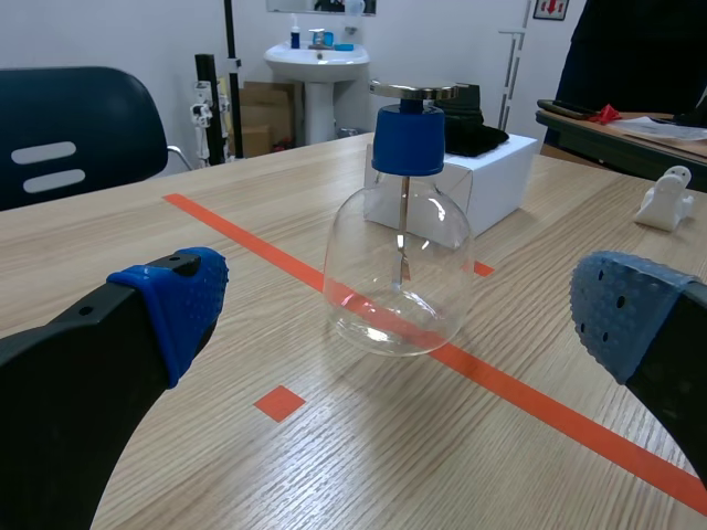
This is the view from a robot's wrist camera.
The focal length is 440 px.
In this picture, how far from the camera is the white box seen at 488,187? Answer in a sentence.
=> The distance from the camera to the white box seen at 488,187 is 398 millimetres.
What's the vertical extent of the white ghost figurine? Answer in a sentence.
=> The white ghost figurine rises 63 millimetres from the table.
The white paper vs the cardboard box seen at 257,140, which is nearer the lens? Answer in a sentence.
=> Comparing how far the white paper and the cardboard box seen at 257,140 are from the camera, the nearer is the white paper.
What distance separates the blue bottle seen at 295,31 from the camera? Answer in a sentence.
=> Relative to the camera, the blue bottle seen at 295,31 sits at a depth of 2429 millimetres.
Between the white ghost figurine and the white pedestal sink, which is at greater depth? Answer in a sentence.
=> In terms of distance to the camera, between the white ghost figurine and the white pedestal sink the larger belongs to the white pedestal sink.
